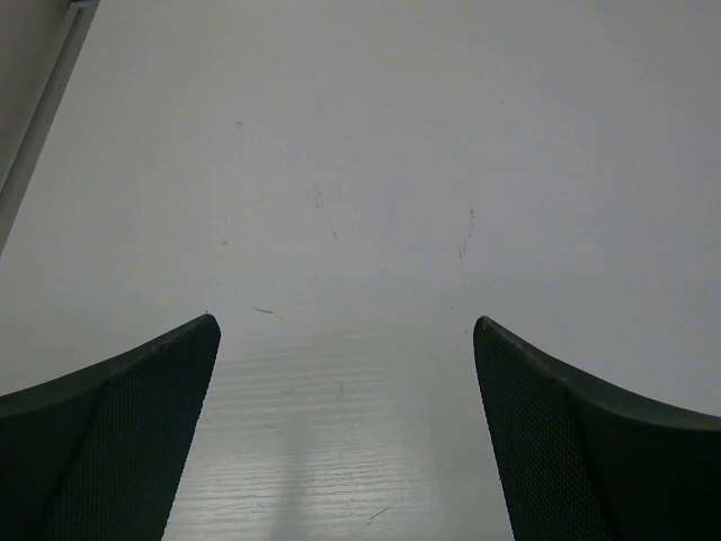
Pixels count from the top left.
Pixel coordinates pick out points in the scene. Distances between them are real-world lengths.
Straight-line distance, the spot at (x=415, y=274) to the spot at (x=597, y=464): 20 centimeters.
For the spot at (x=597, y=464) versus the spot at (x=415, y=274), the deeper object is the spot at (x=415, y=274).
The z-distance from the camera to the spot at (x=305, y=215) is 29 centimeters.
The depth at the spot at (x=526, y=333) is 25 centimeters.
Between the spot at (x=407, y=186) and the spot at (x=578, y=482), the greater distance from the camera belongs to the spot at (x=407, y=186).
